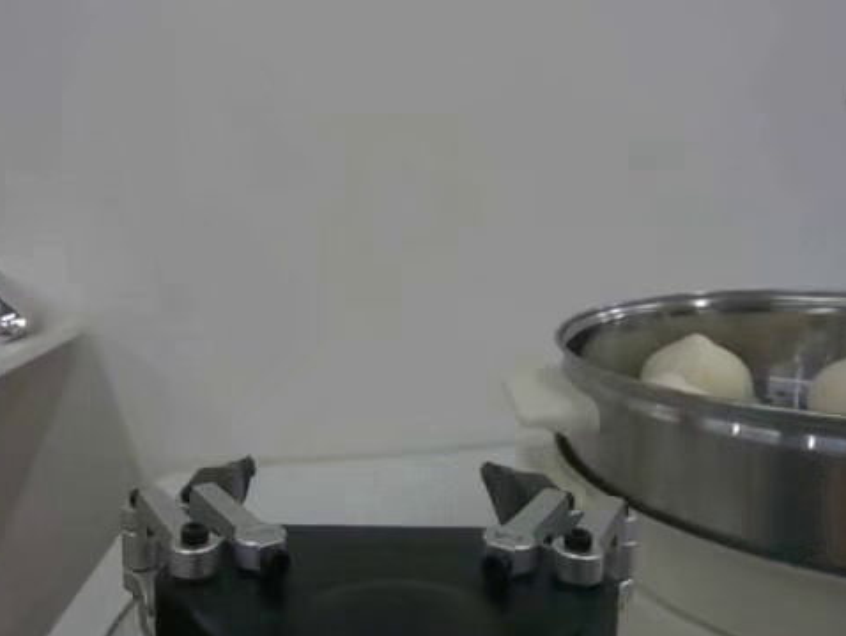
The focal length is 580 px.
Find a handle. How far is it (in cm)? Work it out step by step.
Position in the image: (554, 408)
Endpoints: (511, 407), (586, 396)
Apparent span = sqrt((586 - 511)^2 + (407 - 396)^2) = 76 px
Real span: about 4.3 cm
Depth = focal length * real span / apparent span = 580 * 4.3 / 76 = 32.8 cm
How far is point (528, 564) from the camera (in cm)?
15.0
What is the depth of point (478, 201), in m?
0.67
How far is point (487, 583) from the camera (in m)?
0.14
